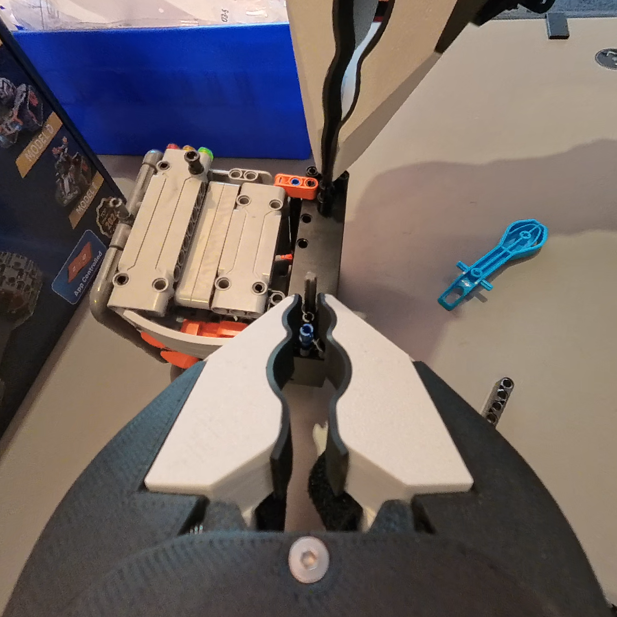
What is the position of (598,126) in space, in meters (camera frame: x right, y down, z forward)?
(0.251, -0.154, 0.294)

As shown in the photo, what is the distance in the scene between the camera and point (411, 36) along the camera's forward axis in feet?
0.380

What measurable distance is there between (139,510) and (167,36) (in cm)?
27.6

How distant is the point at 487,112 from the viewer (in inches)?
12.44

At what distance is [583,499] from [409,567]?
187 millimetres

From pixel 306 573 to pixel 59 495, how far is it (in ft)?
0.697

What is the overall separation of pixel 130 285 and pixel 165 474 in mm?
98

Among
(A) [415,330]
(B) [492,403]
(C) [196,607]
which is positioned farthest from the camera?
(A) [415,330]

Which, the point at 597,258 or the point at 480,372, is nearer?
the point at 480,372

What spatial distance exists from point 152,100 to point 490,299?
0.296 meters

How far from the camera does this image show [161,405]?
0.079 meters

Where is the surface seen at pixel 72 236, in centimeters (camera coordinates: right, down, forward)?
(-16.4, -4.8, 23.5)

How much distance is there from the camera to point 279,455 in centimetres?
6.8

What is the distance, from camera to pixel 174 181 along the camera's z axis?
0.164 metres

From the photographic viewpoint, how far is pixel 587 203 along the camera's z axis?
25.6 centimetres

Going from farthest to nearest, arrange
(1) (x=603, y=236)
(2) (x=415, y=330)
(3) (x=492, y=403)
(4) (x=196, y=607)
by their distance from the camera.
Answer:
(1) (x=603, y=236), (2) (x=415, y=330), (3) (x=492, y=403), (4) (x=196, y=607)

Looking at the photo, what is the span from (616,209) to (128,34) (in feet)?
1.193

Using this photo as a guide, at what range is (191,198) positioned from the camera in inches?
6.29

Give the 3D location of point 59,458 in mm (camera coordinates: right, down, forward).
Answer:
(-154, 94, 197)

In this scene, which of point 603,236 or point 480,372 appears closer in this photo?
point 480,372

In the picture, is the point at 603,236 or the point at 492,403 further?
the point at 603,236

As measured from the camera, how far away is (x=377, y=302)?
232mm

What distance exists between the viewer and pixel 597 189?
0.261 metres
